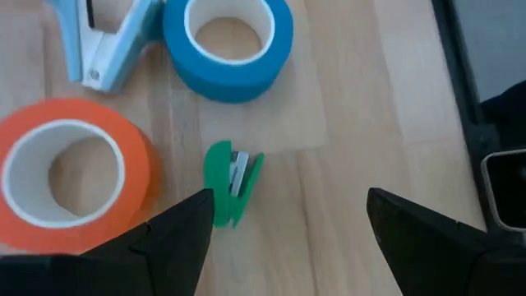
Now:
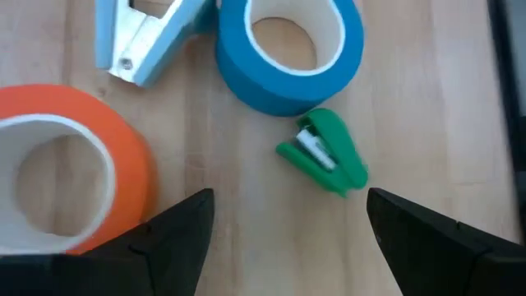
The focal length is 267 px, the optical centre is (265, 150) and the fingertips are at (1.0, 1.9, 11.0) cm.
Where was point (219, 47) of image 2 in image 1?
[169, 50]
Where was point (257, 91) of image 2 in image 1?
[206, 84]
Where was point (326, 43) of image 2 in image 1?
[264, 33]
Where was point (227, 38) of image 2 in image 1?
[171, 43]
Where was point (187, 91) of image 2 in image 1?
[150, 92]
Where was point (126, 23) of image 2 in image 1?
[89, 41]
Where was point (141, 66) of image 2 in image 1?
[106, 75]
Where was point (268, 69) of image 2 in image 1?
[209, 64]
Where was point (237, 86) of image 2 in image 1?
[190, 82]
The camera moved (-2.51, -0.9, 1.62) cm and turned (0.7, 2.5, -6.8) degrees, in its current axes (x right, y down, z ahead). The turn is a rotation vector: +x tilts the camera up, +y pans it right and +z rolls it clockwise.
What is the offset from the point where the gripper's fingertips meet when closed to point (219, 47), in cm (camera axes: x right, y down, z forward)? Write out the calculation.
Match in image 1: (169, 50)
Lens distortion: small
Corrected for the turn = (169, 50) rotated by (-0.7, -2.5, 6.8) degrees = (169, 41)
Parallax in x = 169 - 219 = -50 px
Pixels from centre = 169 - 265 = -96 px
Depth = (focal length * move right - pixels from centre * move ahead) / parallax = (267 * (-2.51) - (-96) * 1.62) / (-50) = (-670.17 - (-155.52)) / (-50) = -514.65 / (-50) = 10.3 cm
Right of the camera = (x - centre x) * depth / focal length = (219 - 265) * 10.3 / 267 = -1.8 cm
Down from the camera = (y - centre y) * depth / focal length = (47 - 150) * 10.3 / 267 = -4.0 cm
Offset = (right, down, depth) - fingertips = (-1.8, -4.0, 10.3) - (1.0, 1.9, 11.0) = (-2.8, -5.9, -0.7) cm
Would closing now pinch that exact spot? no
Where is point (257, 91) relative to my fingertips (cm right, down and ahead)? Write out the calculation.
Match in image 1: (206, 84)
Lens distortion: small
Corrected for the turn = (206, 84) rotated by (-0.7, -2.5, 6.8) degrees = (202, 80)
Parallax in x = 202 - 257 = -55 px
Pixels from centre = 202 - 265 = -63 px
Depth = (focal length * move right - pixels from centre * move ahead) / parallax = (267 * (-2.51) - (-63) * 1.62) / (-55) = (-670.17 - (-102.06)) / (-55) = -568.11 / (-55) = 10.3 cm
Right of the camera = (x - centre x) * depth / focal length = (257 - 265) * 10.3 / 267 = -0.3 cm
Down from the camera = (y - centre y) * depth / focal length = (91 - 150) * 10.3 / 267 = -2.3 cm
Offset = (right, down, depth) - fingertips = (-0.3, -2.3, 10.3) - (1.0, 1.9, 11.0) = (-1.3, -4.2, -0.7) cm
Would closing now pinch that exact spot? no
